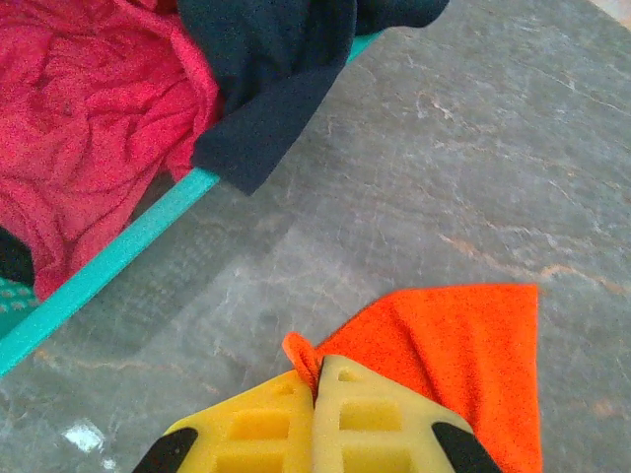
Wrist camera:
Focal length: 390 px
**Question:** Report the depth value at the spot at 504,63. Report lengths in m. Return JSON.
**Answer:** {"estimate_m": 0.371}

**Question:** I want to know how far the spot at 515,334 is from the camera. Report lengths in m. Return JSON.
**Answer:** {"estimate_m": 0.308}

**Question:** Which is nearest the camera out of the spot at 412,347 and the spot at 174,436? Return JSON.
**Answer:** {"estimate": "spot at 174,436"}

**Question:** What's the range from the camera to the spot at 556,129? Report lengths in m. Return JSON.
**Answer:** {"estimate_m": 0.361}

